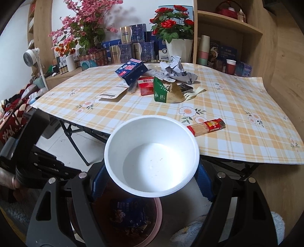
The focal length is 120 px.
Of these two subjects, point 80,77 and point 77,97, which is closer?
point 77,97

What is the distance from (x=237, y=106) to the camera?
265mm

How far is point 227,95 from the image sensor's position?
0.316 m

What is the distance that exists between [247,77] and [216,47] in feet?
0.976

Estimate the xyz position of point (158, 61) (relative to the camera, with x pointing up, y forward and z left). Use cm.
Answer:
(47.0, 82.6, -4.9)

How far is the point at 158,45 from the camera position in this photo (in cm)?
79.2

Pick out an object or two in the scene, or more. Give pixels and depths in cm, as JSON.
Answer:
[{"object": "red box", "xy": [145, 87], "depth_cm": 29.9}, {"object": "green pouch", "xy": [160, 91], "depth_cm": 26.5}, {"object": "white paper bowl", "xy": [152, 157], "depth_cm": 12.9}, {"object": "bin", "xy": [158, 211], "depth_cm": 21.3}, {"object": "blue box", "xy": [131, 71], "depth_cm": 31.9}, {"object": "red stick packet", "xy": [209, 126], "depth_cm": 19.6}]

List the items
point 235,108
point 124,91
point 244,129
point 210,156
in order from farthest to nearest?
point 124,91 → point 235,108 → point 244,129 → point 210,156

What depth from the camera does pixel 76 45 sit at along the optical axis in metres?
0.964

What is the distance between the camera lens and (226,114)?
0.239 metres

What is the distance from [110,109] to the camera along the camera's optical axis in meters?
0.267

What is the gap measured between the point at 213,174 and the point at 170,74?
35.5 cm

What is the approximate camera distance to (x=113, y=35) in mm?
917

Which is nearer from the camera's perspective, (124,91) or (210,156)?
(210,156)

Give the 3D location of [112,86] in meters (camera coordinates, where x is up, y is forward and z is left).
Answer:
(0.127, 0.384, 0.140)

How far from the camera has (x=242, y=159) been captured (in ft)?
0.476

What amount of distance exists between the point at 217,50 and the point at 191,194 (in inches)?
36.82

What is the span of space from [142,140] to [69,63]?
4.671 ft
